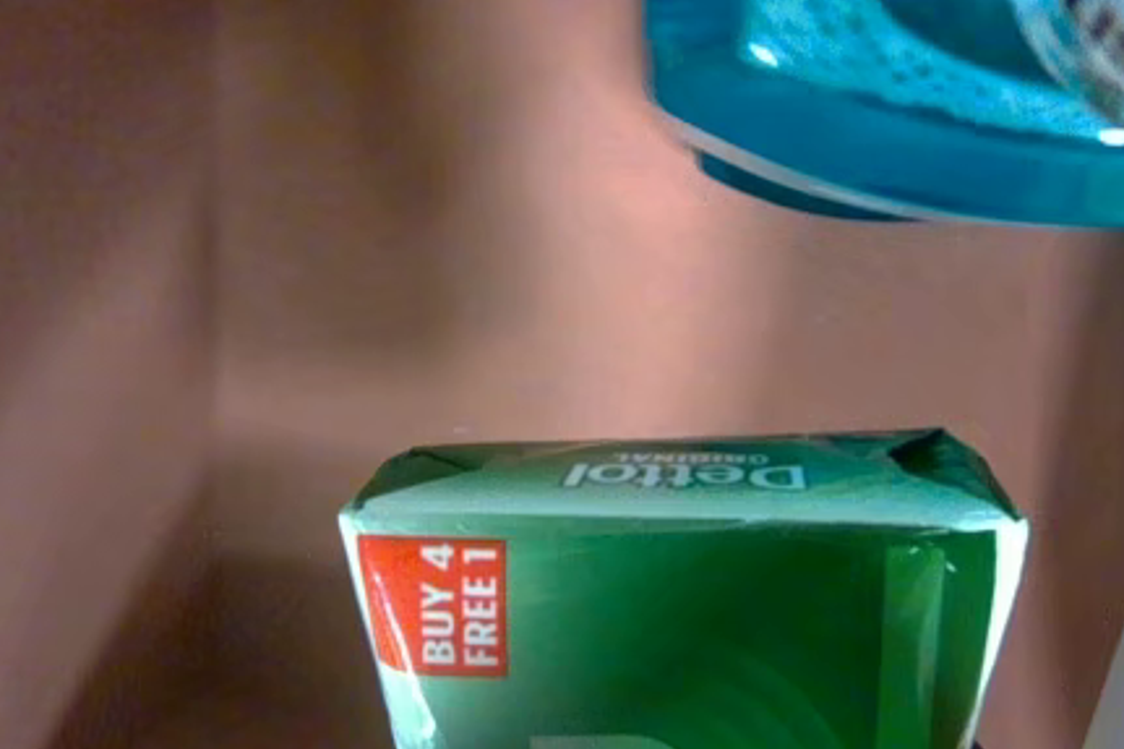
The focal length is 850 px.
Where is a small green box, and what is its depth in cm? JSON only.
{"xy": [684, 619], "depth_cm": 6.3}
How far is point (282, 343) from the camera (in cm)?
21.3
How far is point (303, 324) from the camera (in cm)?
21.1
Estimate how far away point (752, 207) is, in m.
0.191
